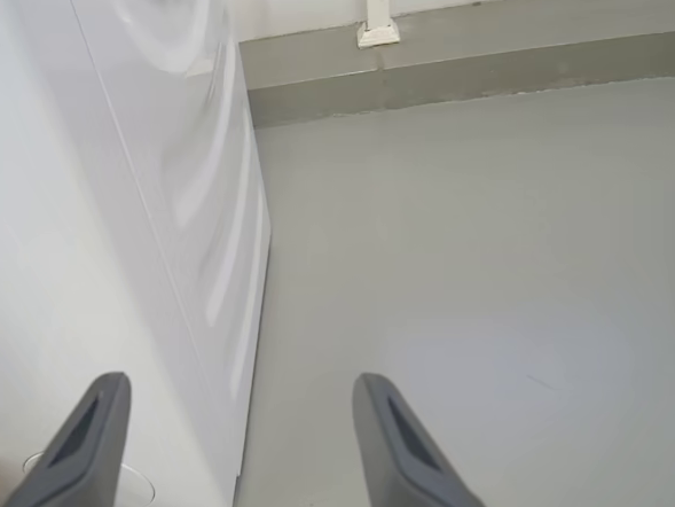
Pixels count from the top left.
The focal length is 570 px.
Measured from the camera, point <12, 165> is 232 mm away.
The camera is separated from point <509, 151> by 897 mm.
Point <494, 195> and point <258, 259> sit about 340 mm from each other.
